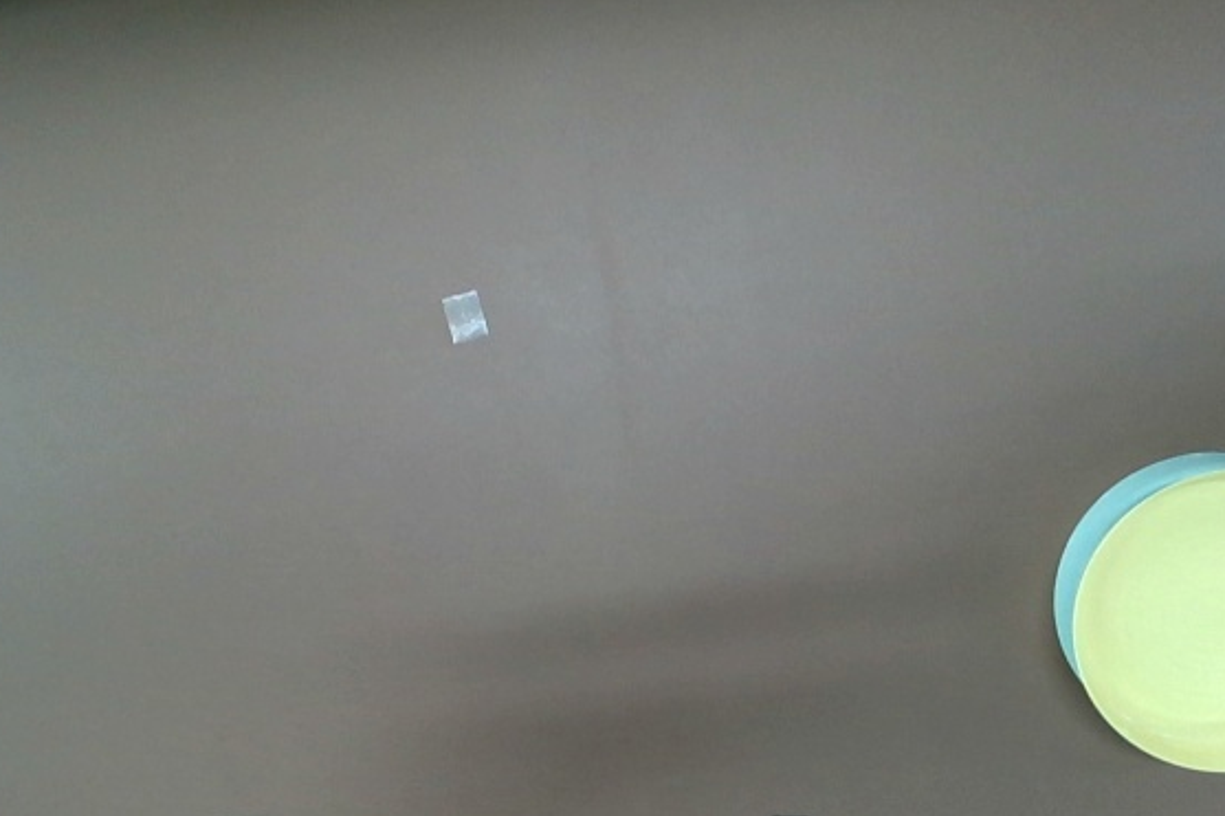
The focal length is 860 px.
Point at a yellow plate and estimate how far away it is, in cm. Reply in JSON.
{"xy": [1173, 592], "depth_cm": 52.1}
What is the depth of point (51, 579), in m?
0.587
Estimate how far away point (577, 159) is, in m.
0.527
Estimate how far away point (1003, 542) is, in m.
0.537
